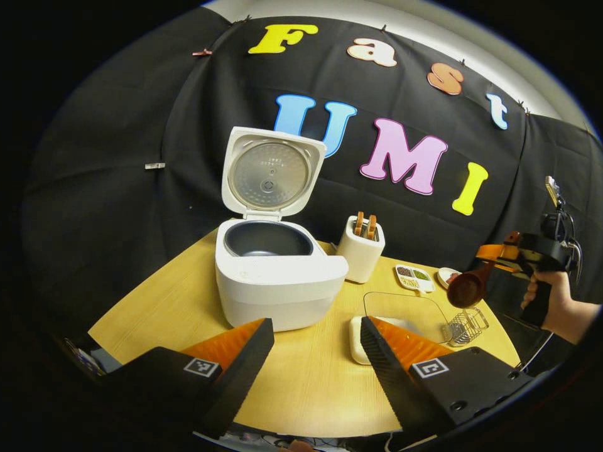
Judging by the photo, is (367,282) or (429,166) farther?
(429,166)

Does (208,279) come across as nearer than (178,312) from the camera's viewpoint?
No

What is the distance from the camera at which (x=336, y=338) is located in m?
0.383

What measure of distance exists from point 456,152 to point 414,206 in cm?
37.6

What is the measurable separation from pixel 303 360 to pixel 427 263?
35.41 inches

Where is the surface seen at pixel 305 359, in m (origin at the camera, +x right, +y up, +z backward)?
(0.003, -0.298, -0.314)

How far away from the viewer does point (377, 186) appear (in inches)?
31.15

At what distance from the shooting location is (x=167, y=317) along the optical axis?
1.048 feet

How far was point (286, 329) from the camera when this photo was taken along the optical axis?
35.9cm

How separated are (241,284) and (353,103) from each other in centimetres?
83.4

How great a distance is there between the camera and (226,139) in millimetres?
740

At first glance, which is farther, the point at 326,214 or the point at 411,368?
the point at 326,214

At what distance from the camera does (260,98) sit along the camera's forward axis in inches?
27.03

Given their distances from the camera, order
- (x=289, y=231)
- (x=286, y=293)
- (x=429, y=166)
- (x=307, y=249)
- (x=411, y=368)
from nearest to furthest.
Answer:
1. (x=411, y=368)
2. (x=286, y=293)
3. (x=307, y=249)
4. (x=289, y=231)
5. (x=429, y=166)

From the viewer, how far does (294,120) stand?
72.2 cm

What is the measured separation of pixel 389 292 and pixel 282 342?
1.325ft

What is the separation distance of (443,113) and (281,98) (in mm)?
724

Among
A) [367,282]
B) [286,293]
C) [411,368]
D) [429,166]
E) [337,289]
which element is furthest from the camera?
[429,166]

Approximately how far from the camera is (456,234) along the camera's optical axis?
82.5 cm

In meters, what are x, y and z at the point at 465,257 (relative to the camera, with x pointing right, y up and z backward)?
(0.950, -0.202, -0.872)

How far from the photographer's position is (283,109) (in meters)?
0.705

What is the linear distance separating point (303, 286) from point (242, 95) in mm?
885

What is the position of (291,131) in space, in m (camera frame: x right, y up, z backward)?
(-0.046, 0.442, -0.743)
